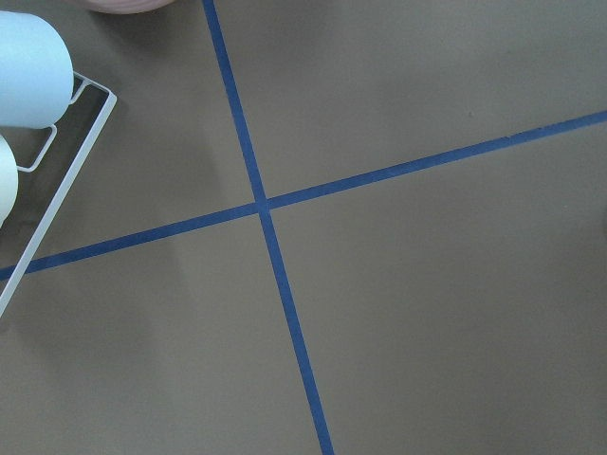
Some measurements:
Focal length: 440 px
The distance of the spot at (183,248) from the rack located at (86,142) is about 0.126 meters.
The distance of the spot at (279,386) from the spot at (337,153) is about 0.215 meters.
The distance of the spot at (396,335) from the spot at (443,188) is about 0.141 meters.
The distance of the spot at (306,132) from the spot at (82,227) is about 0.216 meters.
